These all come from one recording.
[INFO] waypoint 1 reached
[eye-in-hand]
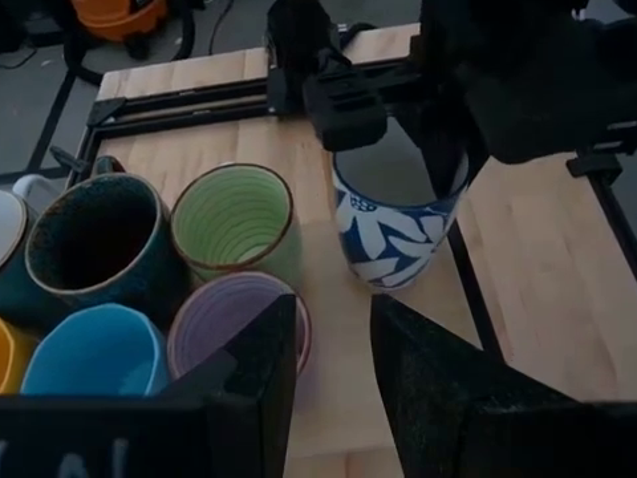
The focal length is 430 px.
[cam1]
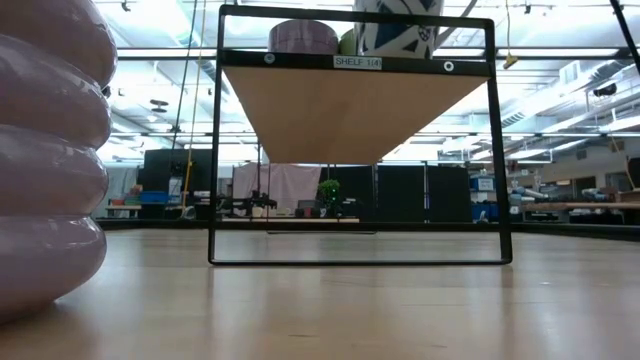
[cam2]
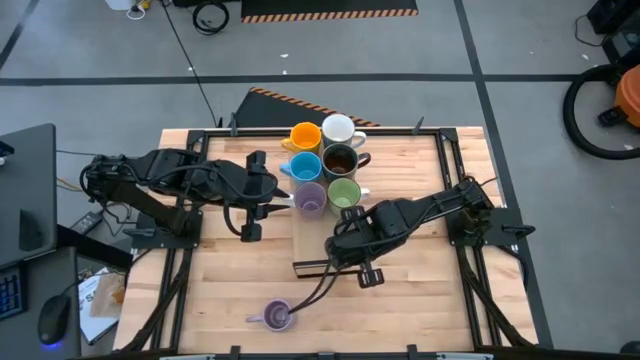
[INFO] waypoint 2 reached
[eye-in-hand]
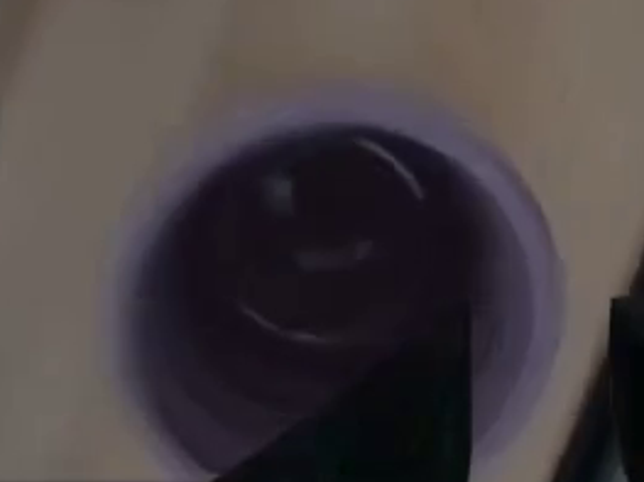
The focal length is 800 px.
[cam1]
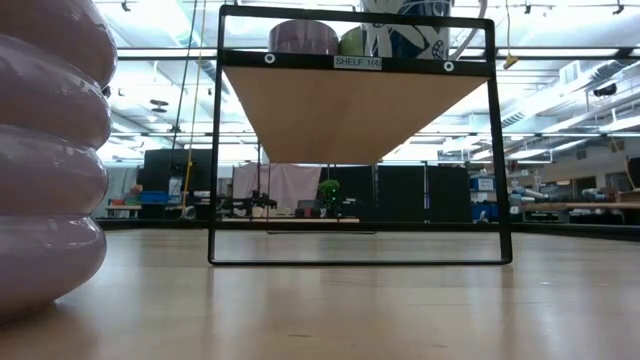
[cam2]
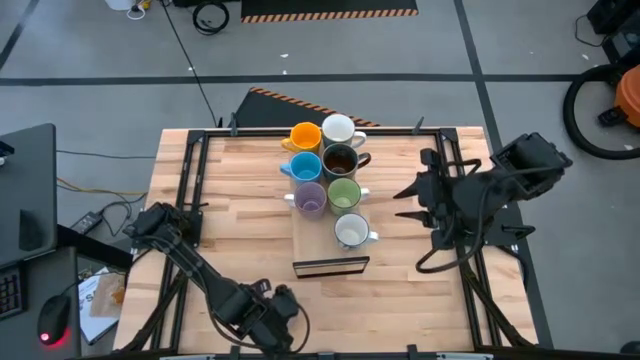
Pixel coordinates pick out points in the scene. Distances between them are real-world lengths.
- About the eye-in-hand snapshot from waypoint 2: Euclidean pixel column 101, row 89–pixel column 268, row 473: 7.8 inches
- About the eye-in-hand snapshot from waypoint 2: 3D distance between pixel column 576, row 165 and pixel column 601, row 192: 0.5 inches
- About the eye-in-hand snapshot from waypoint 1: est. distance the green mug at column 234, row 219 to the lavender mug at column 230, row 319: 3.1 inches
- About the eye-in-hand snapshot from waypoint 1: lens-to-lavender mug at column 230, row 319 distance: 11.2 inches
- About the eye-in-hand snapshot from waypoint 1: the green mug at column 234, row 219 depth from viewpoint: 12.7 inches
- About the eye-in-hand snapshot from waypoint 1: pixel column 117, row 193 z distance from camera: 12.8 inches
